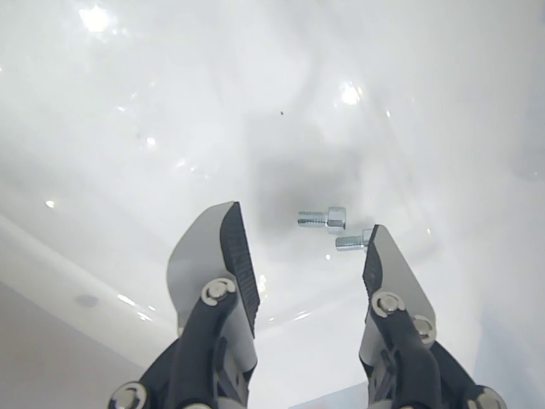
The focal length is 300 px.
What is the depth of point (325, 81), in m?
0.101
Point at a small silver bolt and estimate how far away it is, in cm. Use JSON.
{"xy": [334, 219], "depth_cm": 13.6}
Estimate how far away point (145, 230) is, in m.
0.139
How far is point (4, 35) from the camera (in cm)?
8.6
